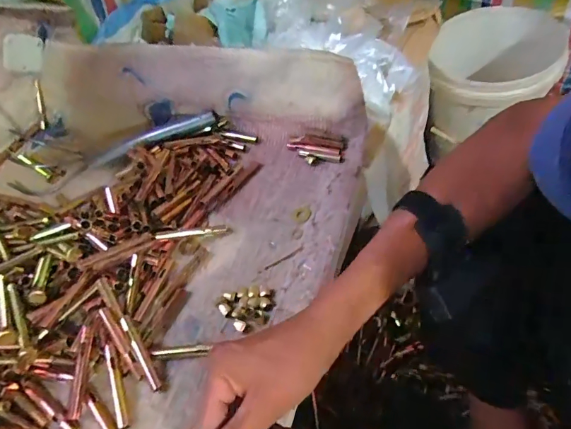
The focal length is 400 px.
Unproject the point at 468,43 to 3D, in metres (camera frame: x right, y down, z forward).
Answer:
(0.475, -0.444, 1.015)

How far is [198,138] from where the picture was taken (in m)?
0.607

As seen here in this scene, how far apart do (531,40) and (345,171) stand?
2.775 feet

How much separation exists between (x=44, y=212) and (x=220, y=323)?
0.349m

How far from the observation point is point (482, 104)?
88.9cm

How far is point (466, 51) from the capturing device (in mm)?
1026

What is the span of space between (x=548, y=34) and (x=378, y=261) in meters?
1.090

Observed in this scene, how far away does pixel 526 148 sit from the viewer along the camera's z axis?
1.028 ft

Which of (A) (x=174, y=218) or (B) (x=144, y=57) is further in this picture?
(B) (x=144, y=57)

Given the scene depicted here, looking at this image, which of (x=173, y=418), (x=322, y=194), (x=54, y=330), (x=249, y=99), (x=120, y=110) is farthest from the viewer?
(x=120, y=110)

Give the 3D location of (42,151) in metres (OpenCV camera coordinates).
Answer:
(-0.409, -0.107, 0.687)

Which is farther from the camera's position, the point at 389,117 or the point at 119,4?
the point at 119,4

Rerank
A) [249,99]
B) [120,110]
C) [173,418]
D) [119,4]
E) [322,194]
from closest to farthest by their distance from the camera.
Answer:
[173,418] < [322,194] < [249,99] < [120,110] < [119,4]

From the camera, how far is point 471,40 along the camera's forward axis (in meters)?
1.011

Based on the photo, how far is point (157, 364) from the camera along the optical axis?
16.28 inches

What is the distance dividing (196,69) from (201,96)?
0.152 ft

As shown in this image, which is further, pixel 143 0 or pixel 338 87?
pixel 143 0

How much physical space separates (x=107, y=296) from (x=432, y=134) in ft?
3.258

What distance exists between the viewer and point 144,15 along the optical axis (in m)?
0.919

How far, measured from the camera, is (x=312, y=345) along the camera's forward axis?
0.291m

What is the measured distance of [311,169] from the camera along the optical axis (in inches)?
22.25

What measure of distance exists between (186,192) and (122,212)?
87 millimetres

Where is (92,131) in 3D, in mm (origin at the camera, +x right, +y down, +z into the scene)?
(-332, -143, 699)
